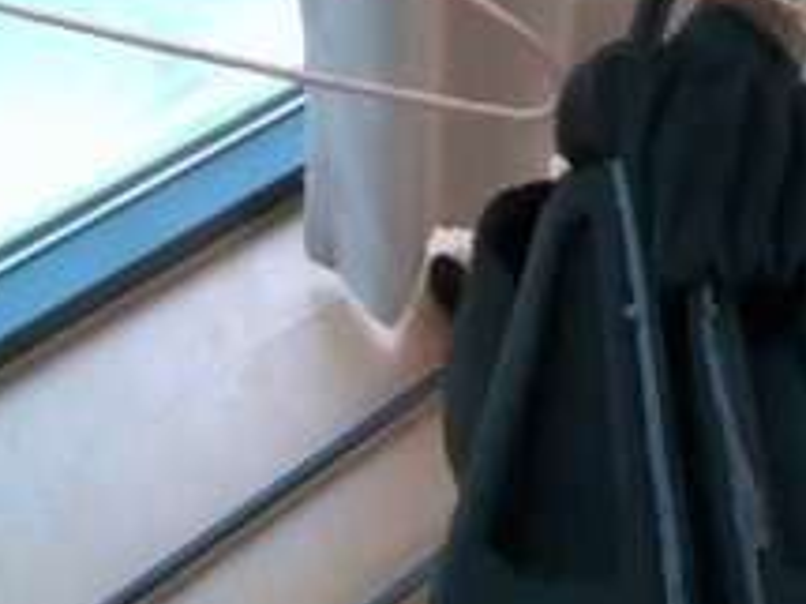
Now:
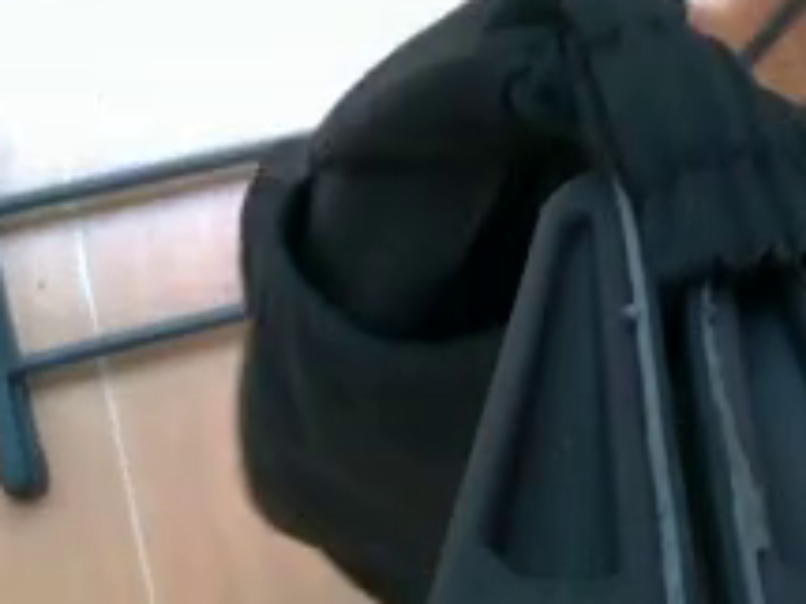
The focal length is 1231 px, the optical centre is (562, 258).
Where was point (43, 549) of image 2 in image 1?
out of view
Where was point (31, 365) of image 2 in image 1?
out of view
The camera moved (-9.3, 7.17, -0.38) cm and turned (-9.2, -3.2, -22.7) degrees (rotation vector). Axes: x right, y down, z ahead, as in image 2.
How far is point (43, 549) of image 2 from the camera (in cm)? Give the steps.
Same point in image 1: out of view, so can't triangulate
Estimated depth ≈ 115.6 cm
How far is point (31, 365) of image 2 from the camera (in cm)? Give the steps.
Same point in image 1: out of view, so can't triangulate
Estimated depth ≈ 116.9 cm
